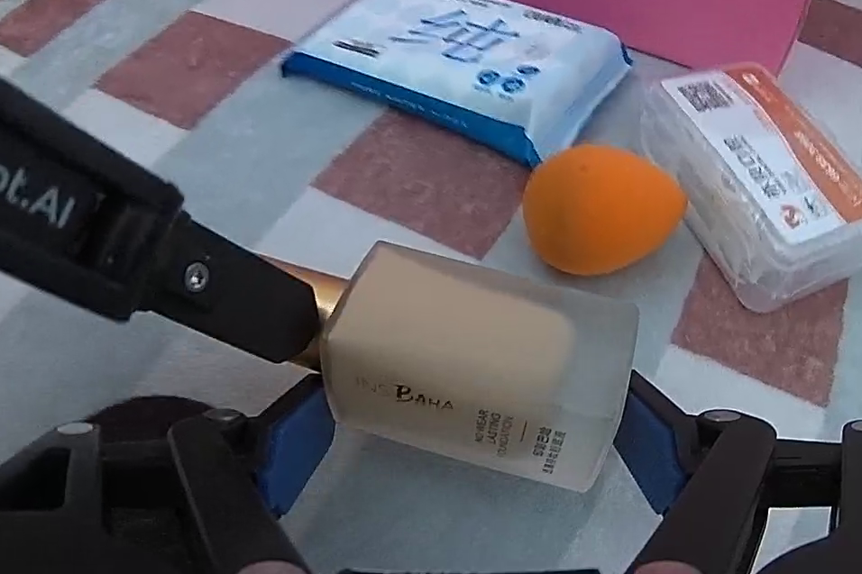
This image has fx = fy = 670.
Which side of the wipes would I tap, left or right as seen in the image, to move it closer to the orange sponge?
Left
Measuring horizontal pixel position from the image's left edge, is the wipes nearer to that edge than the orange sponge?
Yes
